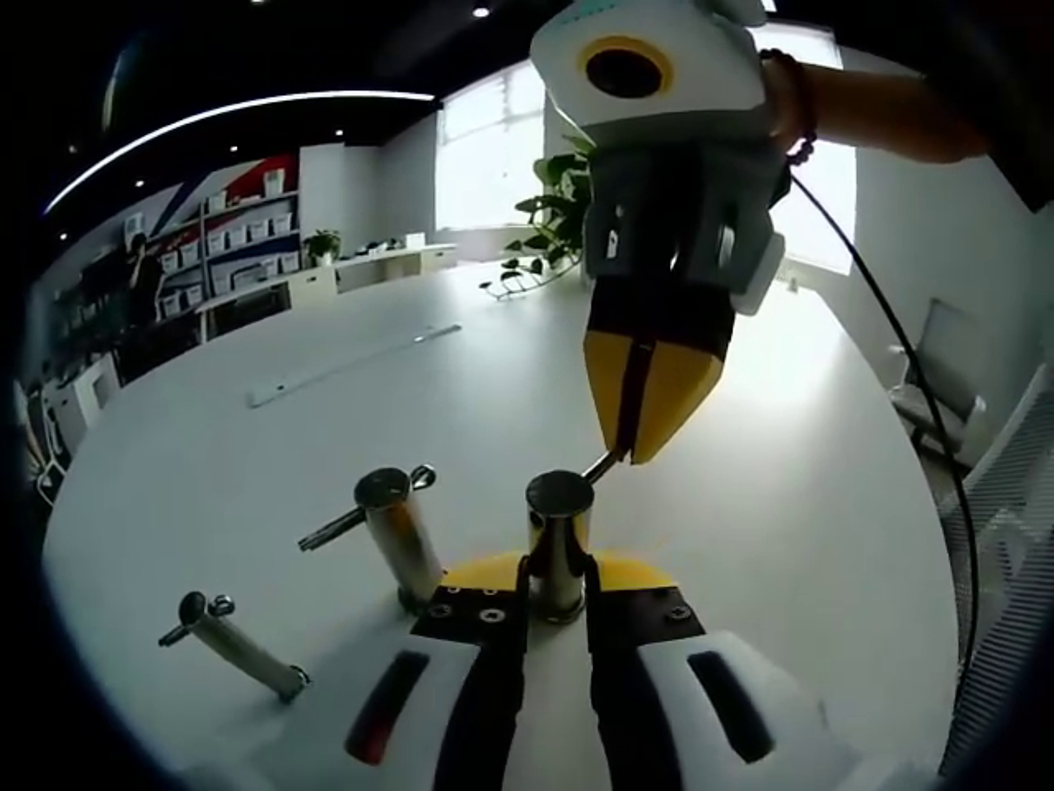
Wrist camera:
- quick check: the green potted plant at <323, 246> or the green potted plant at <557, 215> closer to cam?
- The green potted plant at <557, 215>.
